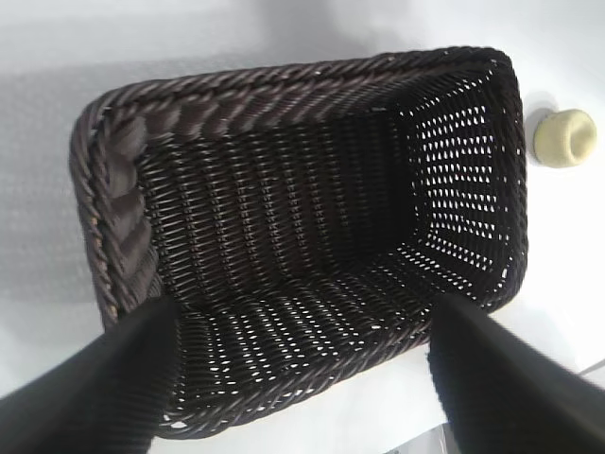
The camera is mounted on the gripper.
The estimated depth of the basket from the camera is 14.9 in.
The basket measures 7.4 in across.
